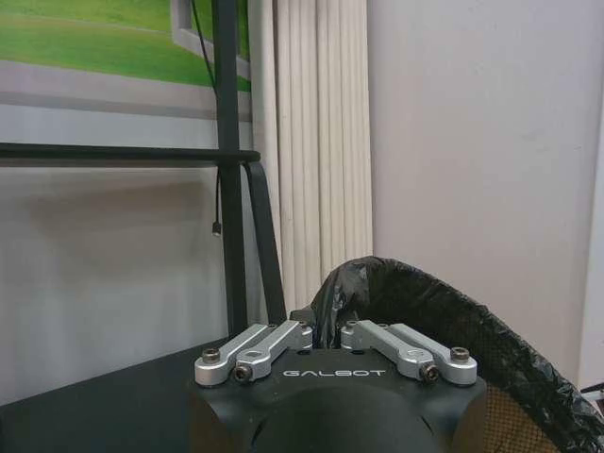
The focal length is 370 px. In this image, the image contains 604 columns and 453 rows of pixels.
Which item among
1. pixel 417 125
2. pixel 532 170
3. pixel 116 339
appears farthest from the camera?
pixel 417 125

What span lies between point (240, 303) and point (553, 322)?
75.0 cm

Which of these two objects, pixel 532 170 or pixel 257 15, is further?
pixel 257 15

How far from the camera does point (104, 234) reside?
881mm

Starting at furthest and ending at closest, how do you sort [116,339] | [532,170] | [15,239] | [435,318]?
[116,339]
[532,170]
[15,239]
[435,318]

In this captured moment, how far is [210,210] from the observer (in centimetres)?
103.5

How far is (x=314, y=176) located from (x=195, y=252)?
1.277 feet

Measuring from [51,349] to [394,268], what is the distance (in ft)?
2.897

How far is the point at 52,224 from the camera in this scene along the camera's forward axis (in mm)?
818

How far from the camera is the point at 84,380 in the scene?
0.849 metres

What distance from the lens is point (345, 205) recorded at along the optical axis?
1121mm

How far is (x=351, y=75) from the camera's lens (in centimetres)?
108.7

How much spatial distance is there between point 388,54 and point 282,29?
34.3 cm

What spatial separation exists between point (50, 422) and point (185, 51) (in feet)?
2.887

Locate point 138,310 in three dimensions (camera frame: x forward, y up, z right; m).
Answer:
(0.945, -0.197, -0.419)

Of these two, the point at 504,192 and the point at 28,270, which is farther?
the point at 504,192

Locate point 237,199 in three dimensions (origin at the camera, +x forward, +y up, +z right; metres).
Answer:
(0.938, 0.083, -0.165)

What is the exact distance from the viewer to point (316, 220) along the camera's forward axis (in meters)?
1.067

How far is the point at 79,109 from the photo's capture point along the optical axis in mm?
826

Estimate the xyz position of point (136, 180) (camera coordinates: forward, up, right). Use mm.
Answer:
(912, 128, -409)

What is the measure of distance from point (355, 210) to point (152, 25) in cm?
72.6

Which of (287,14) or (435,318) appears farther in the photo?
(287,14)

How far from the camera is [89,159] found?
0.621 metres
